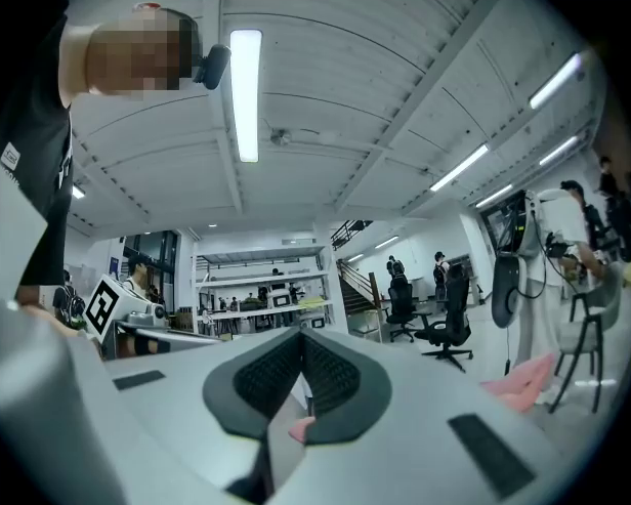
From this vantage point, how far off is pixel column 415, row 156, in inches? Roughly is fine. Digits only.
82
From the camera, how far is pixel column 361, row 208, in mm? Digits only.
3428
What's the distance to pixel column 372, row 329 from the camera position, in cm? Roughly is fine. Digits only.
231
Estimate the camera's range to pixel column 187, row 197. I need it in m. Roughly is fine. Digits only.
1.94
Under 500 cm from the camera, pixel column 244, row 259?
Yes.
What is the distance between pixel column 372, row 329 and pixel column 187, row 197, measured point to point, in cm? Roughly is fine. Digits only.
368
